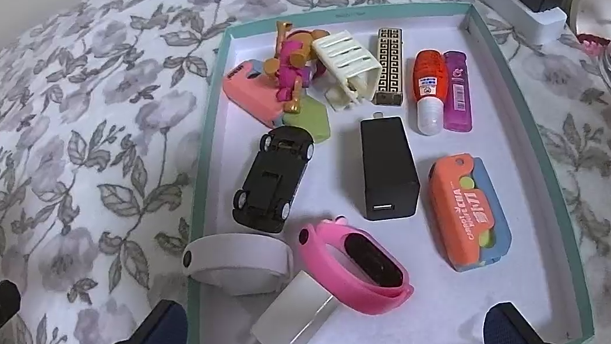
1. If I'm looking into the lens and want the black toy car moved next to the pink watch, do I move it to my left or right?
Left
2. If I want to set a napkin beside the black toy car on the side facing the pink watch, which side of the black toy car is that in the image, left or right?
Right
